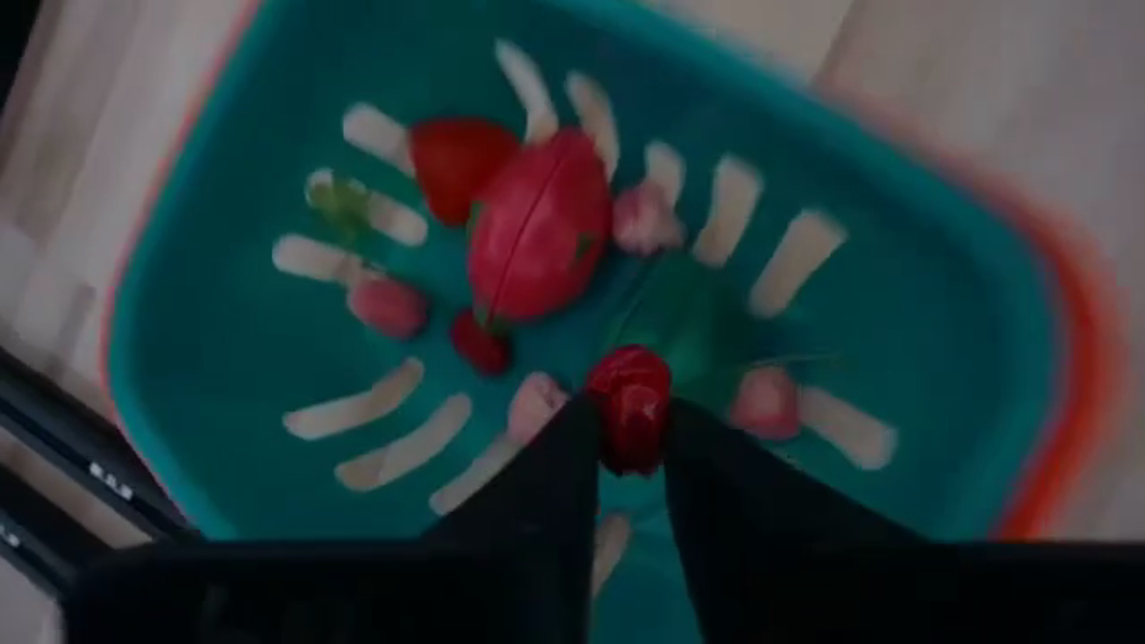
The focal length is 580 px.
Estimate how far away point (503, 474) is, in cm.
7.3
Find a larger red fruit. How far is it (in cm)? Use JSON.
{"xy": [462, 149], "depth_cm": 21.1}
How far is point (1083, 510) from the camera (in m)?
0.188
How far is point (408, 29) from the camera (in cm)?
18.9
